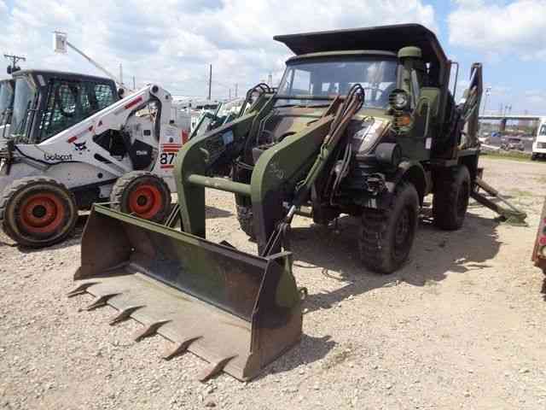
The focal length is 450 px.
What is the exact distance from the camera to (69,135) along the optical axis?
6.55 meters

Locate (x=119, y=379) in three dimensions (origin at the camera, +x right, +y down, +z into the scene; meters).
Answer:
(-1.04, 1.18, 3.03)

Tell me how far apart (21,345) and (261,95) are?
12.4 feet

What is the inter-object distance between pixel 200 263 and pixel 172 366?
3.34 ft

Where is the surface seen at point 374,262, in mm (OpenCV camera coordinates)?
(1117, 636, 4953)

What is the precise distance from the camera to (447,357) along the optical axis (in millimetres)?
3441

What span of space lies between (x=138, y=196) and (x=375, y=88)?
3.82m

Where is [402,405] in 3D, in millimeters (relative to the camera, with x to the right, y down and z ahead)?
(823, 1273, 2854)

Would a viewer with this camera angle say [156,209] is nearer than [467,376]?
No

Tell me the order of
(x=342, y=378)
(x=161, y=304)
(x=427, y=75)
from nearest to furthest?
(x=342, y=378) → (x=161, y=304) → (x=427, y=75)

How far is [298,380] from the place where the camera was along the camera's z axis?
3066 millimetres

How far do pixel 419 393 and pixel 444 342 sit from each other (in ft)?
2.75

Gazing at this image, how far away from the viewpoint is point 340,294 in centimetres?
455

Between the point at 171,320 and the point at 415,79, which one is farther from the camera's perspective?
the point at 415,79

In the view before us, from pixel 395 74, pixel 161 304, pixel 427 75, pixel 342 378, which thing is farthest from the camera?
pixel 427 75

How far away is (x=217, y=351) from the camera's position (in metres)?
3.23

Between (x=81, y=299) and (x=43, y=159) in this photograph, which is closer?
(x=81, y=299)

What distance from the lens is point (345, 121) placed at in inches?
181

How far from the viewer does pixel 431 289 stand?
4.82 m

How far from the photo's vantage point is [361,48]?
19.7 ft

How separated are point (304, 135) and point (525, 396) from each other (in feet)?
9.00

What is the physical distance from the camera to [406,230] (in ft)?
17.3

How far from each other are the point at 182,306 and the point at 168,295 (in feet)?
0.91
